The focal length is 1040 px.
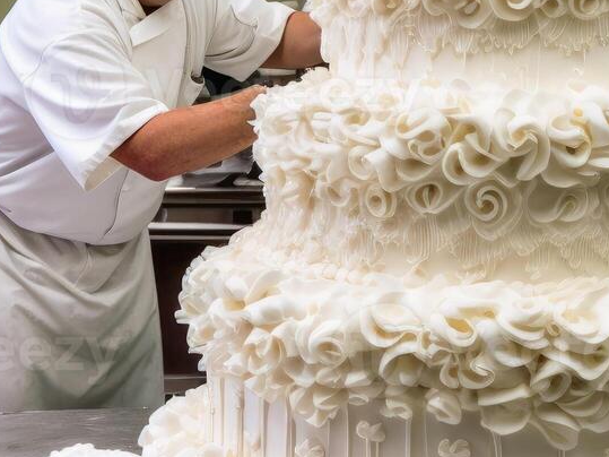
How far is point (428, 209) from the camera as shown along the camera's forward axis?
130 cm

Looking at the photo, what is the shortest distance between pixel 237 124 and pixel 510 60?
643 millimetres

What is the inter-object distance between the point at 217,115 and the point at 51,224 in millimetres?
803

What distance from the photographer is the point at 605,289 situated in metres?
1.28

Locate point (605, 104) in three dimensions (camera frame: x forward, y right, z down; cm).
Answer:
(125, 37, -15)

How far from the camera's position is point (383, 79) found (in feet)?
4.76

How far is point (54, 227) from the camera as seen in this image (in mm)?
2510

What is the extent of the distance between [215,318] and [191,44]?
4.33ft

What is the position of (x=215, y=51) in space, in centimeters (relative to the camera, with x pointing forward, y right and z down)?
(276, -23, -47)

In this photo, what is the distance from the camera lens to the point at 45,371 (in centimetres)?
252

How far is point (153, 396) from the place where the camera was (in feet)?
8.77

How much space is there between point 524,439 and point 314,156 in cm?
45

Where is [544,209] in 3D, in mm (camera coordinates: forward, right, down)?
(1273, 298, -22)

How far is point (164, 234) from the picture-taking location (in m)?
5.28

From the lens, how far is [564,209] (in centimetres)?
127

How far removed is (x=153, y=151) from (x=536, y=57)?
80 cm

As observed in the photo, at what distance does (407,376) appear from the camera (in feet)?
4.07
